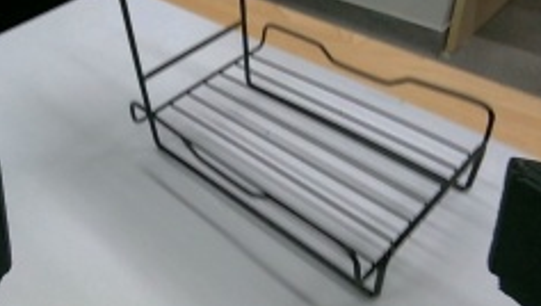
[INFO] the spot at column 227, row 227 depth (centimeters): 32.9
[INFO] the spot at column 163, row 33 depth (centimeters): 51.5
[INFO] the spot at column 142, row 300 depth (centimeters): 28.9
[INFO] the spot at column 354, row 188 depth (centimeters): 35.2
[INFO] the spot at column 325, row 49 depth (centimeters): 51.2
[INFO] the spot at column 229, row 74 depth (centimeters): 45.7
